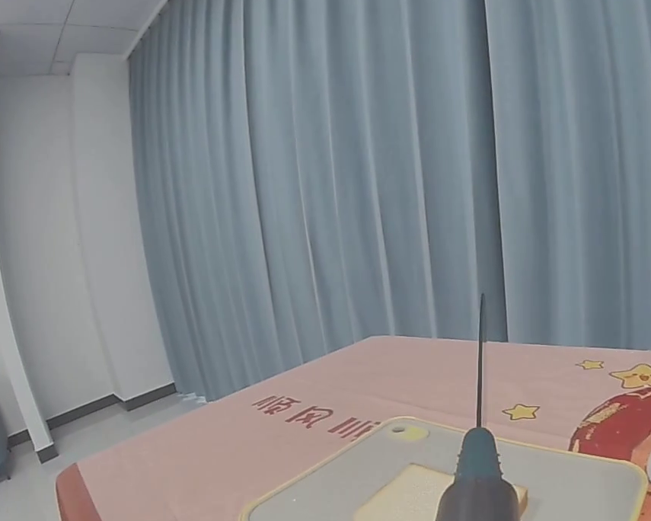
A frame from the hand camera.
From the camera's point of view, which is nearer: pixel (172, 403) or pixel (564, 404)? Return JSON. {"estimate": "pixel (564, 404)"}
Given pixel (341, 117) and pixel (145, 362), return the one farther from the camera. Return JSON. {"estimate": "pixel (145, 362)"}
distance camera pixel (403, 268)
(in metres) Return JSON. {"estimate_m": 1.33}
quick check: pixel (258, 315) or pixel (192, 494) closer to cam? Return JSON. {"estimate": "pixel (192, 494)"}
